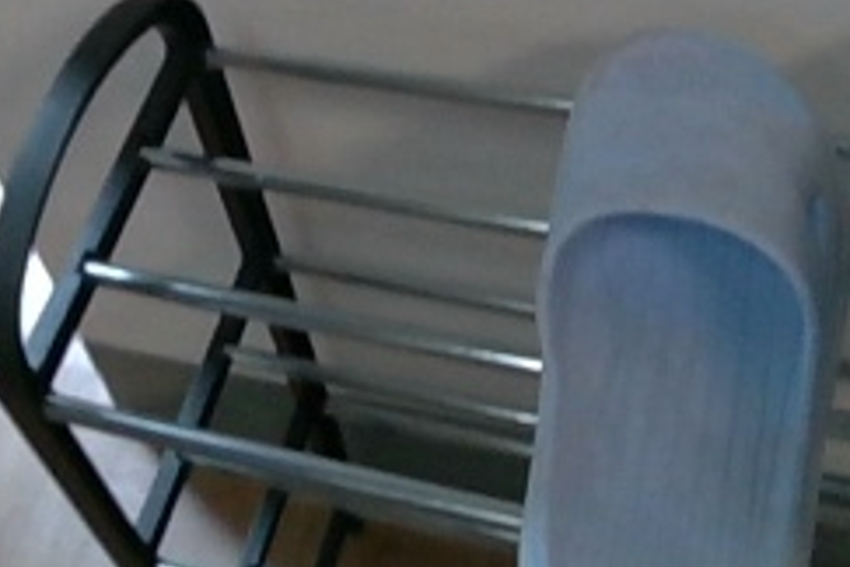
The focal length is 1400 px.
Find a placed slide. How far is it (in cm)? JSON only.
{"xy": [676, 358], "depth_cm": 45.0}
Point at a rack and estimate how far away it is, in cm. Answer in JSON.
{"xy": [89, 253], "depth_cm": 53.6}
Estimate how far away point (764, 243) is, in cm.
42.5
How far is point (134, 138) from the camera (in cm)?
56.9
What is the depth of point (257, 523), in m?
0.820
